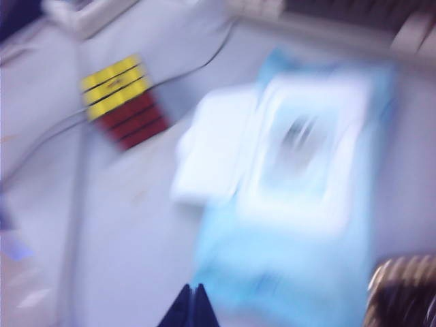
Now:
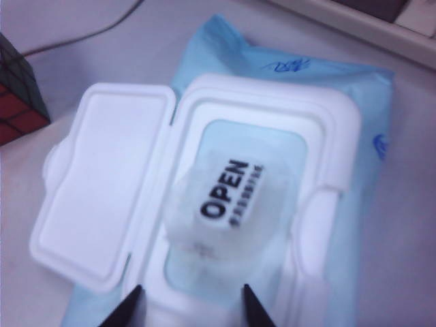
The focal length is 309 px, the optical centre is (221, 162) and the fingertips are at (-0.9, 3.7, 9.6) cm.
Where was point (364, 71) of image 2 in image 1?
[374, 69]
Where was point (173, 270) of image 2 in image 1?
[265, 180]
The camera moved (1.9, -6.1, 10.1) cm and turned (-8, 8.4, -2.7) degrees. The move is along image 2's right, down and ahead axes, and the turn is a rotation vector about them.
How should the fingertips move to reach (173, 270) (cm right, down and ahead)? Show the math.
In image 1: (265, 180)
Lens distortion: small
Without the rotation = (265, 180) rotated by (8, -8.4, 2.7) degrees = (220, 138)
Disparity in y = 138 − 270 = -132 px
Pixels from centre = 138 − 162 = -24 px
Depth = (focal length × move down − pixels from centre × move ahead) ÷ disparity = (309 × (-6.1) − (-24) × 10.1) ÷ (-132) = (-1884.9 − (-242.4)) ÷ (-132) = -1642.5 ÷ (-132) = 12.4 cm
Right of the camera = (x − centre x) × depth ÷ focal length = (173 − 221) × 12.4 ÷ 309 = -1.9 cm
Down from the camera = (y − centre y) × depth ÷ focal length = (270 − 162) × 12.4 ÷ 309 = 4.3 cm
From the fingertips = (right, down, depth) − fingertips = (-1.9, 4.3, 12.4) − (-0.9, 3.7, 9.6) = (-1.0, 0.6, 2.8) cm
Between the fingers? no
